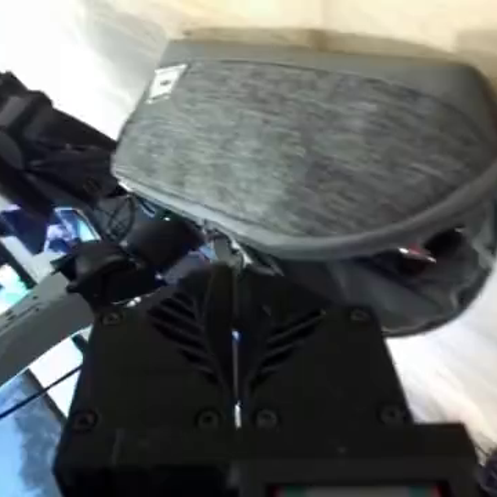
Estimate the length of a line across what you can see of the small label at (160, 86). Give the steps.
Physical span: about 2.4 cm
Edges: (150, 102), (173, 66)
Apparent span = sqrt((173 - 150)^2 + (102 - 66)^2) = 43 px
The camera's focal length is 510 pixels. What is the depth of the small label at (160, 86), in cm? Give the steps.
Depth = focal length * physical span / apparent span = 510 * 2.4 / 43 = 28.5 cm
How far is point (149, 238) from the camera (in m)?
0.573
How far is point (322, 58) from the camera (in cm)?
21.3
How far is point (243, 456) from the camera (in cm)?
9.7
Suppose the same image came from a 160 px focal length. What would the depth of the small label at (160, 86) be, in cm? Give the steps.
Depth = focal length * physical span / apparent span = 160 * 2.4 / 43 = 8.9 cm
